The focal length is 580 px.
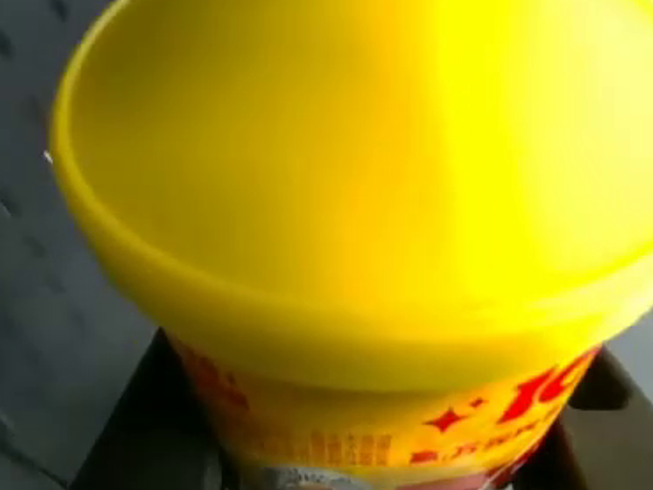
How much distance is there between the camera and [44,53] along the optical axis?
0.206 meters

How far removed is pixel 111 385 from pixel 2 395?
45 millimetres

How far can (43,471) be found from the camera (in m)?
0.235

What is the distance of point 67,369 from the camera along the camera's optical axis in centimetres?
26.2

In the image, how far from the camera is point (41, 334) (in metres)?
0.254

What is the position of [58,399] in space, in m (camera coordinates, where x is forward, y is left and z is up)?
(0.253, 0.119, -0.069)

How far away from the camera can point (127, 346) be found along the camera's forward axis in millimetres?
269

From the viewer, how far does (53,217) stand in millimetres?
238

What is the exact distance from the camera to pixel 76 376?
0.260 metres

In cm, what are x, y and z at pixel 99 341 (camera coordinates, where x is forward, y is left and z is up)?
(27.1, 10.8, -4.6)

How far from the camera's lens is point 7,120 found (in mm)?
203

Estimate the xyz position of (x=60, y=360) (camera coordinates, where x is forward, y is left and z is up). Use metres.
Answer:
(0.264, 0.123, -0.054)

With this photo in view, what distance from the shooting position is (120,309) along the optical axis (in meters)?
0.282
